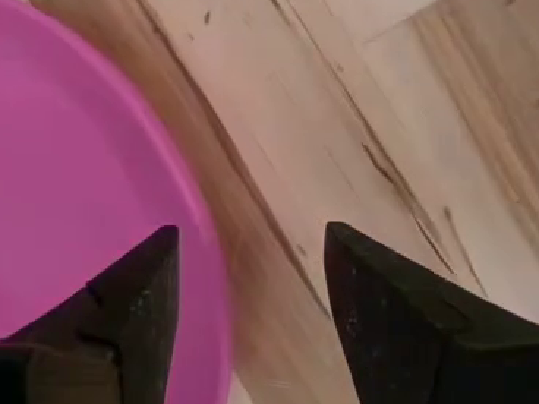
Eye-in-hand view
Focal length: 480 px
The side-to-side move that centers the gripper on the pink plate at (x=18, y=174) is 86 millimetres left.
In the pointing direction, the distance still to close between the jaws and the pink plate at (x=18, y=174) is 77 millimetres.
